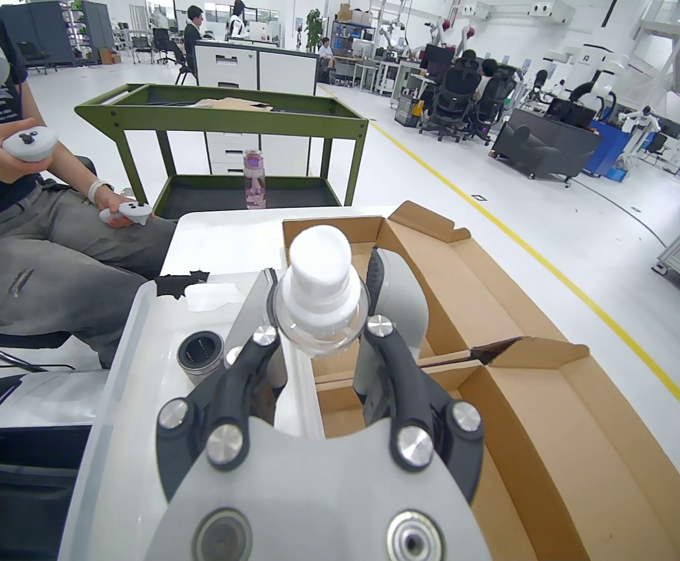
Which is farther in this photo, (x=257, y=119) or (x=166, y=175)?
(x=166, y=175)

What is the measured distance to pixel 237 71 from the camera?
4.764ft

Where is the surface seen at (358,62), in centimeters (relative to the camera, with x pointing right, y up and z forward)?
(57.8, 432.7, 510.8)

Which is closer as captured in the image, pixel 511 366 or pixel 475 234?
pixel 511 366

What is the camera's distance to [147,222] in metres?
0.655

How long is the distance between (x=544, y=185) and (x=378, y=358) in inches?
161.43

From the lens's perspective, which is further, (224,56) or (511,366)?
(224,56)

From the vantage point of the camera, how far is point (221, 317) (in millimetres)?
388

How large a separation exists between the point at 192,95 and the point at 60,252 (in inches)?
25.31

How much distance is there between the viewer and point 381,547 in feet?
0.140

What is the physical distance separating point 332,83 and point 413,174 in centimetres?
446.2

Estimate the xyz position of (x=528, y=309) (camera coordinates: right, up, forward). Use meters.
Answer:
(0.386, -0.077, 0.477)

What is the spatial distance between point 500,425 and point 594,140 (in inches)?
176.19

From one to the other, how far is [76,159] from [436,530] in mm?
934

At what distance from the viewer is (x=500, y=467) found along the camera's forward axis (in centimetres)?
27.6

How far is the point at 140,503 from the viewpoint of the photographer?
0.238m

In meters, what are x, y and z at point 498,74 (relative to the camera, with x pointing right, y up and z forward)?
(2.352, 2.736, 3.304)

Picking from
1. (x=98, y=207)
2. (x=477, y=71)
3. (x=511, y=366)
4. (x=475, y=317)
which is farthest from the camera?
(x=477, y=71)

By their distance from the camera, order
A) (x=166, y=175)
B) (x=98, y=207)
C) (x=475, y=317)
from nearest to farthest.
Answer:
(x=475, y=317)
(x=98, y=207)
(x=166, y=175)

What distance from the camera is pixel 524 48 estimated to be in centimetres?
446.8

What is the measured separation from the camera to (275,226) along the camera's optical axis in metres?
0.597

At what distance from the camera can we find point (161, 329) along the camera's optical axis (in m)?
0.379

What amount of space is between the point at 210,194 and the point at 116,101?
0.444 metres
